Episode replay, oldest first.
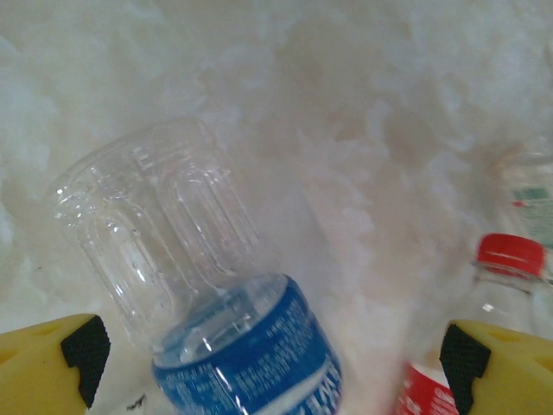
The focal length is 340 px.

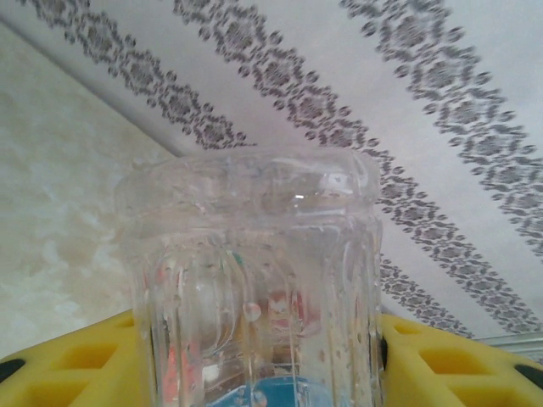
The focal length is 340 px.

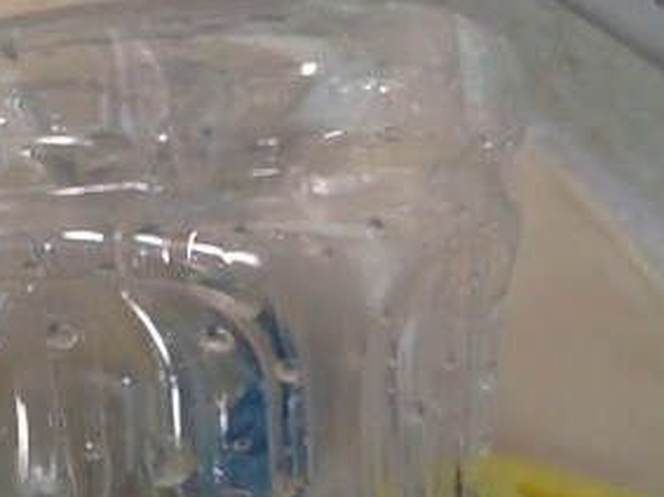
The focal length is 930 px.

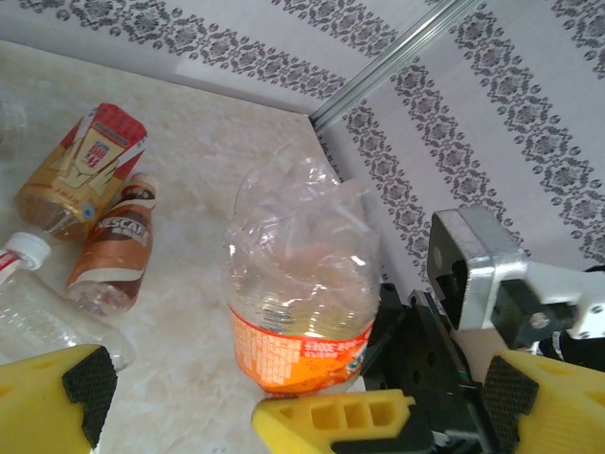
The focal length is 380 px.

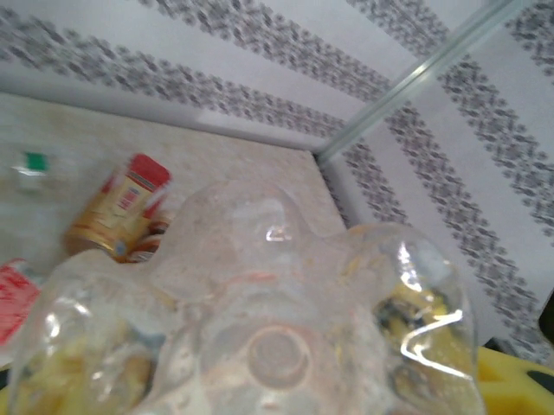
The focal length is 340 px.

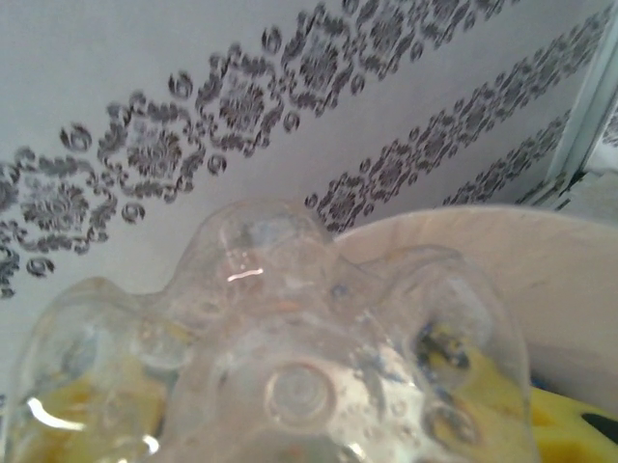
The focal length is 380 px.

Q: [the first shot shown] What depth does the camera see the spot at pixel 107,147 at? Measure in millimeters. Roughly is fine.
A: Close to 156 millimeters.
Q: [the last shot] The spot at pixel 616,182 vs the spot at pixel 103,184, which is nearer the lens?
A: I'd say the spot at pixel 103,184.
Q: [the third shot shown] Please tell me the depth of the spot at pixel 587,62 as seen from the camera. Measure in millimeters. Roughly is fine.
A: Maybe 663 millimeters.
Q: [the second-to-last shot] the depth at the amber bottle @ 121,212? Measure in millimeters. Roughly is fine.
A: Roughly 365 millimeters from the viewpoint.
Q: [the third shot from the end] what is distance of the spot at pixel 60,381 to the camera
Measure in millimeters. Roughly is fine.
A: That's 74 millimeters.
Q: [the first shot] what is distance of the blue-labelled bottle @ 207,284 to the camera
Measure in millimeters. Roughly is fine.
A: 166 millimeters.
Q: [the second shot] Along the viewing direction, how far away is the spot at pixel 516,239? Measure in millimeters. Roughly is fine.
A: I'd estimate 507 millimeters.
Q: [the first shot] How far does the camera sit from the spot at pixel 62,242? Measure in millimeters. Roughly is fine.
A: Maybe 149 millimeters.
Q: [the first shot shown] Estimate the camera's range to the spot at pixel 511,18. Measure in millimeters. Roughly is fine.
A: Approximately 234 millimeters.
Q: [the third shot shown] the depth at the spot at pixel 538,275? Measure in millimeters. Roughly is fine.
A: The camera is 234 millimeters from the spot at pixel 538,275.
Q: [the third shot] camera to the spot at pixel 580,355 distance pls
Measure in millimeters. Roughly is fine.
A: Approximately 233 millimeters.
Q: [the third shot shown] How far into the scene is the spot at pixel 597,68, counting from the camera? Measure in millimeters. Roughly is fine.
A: Depth: 661 millimeters.
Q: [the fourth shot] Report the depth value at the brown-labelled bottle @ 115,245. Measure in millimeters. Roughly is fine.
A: It's about 329 millimeters away.
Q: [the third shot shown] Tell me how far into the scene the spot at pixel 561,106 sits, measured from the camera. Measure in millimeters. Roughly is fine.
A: 637 millimeters or so.
